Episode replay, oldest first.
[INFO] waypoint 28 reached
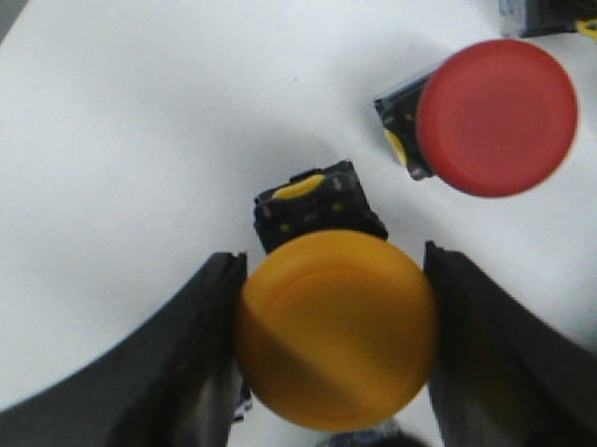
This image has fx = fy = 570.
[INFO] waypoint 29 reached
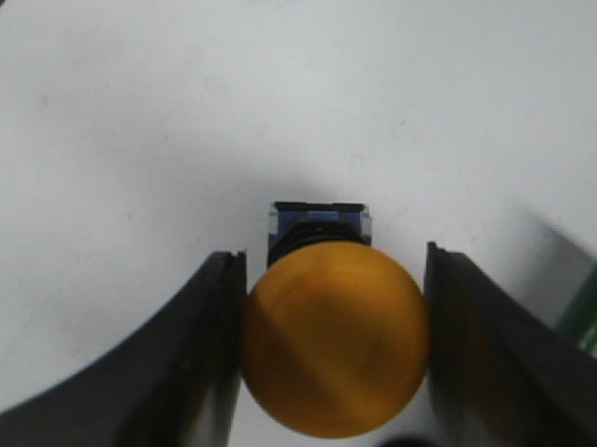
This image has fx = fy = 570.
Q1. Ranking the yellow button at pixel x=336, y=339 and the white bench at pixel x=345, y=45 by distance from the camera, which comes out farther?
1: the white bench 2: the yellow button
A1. 1

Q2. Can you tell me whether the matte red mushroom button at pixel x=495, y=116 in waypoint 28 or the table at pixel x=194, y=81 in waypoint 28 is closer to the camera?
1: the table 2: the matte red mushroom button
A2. 2

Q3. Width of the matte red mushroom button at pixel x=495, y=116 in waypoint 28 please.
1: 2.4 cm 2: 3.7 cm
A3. 2

